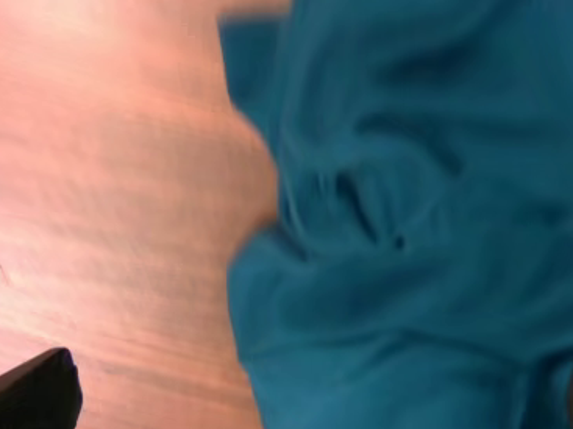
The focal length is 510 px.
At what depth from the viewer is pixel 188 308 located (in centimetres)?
29.2

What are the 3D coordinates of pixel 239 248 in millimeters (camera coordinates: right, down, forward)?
(-25, 18, 281)

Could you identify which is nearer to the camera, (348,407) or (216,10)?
(216,10)

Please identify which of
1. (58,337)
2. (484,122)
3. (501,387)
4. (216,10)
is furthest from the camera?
(501,387)

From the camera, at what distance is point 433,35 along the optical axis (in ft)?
0.80

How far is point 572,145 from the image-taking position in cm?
26.6

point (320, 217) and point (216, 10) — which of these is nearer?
point (216, 10)

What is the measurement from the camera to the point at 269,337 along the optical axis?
290mm

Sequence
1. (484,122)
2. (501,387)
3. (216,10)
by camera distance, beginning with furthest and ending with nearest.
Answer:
1. (501,387)
2. (484,122)
3. (216,10)

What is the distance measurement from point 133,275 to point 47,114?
3.67 inches

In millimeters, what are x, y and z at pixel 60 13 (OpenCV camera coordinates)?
(-104, -93, 237)

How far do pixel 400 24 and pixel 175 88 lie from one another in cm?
11.5

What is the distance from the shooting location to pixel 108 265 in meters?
0.28

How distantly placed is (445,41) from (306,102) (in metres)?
0.08

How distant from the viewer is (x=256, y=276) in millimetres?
282

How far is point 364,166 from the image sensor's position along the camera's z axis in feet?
0.86

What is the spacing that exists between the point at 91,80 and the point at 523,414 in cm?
32.5

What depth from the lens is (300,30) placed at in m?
0.24

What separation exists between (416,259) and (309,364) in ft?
0.29

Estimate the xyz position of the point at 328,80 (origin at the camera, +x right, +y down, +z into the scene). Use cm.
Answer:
(2.1, -6.7, 24.8)

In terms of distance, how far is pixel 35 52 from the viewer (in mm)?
243

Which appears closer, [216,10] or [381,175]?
[216,10]
